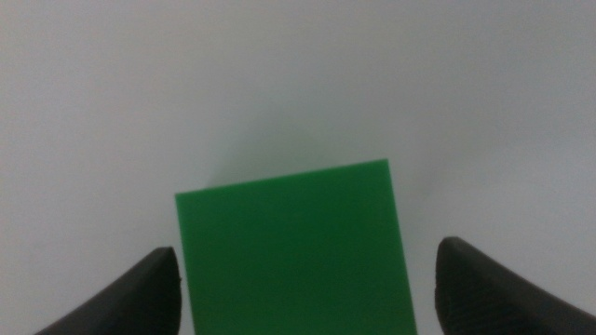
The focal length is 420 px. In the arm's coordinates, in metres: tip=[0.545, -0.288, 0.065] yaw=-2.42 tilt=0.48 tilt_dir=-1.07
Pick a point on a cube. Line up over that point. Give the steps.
Cube: at (293, 251)
Going straight down, the gripper lands at: (315, 270)
Error right in the image ≈ -0.008 m
Error up in the image ≈ 0.007 m
Image right, in the arm's axes = (cos(yaw), sin(yaw)) = (cos(-2.42), sin(-2.42)) = (-0.751, -0.661)
Image up, in the arm's axes = (-sin(yaw), cos(yaw)) = (0.661, -0.751)
Move = error right × image right + error up × image up = -0.008 × (-0.751, -0.661) + 0.007 × (0.661, -0.751) = (0.011, 0.000) m
New position = tip + move = (0.545, -0.288) + (0.011, 0.000) = (0.556, -0.288) m
Distance to move = √(0.011² + 0.000²) = 0.011 m
Already lined up (within 0.02 m)? 0.011 < 0.02, so yes
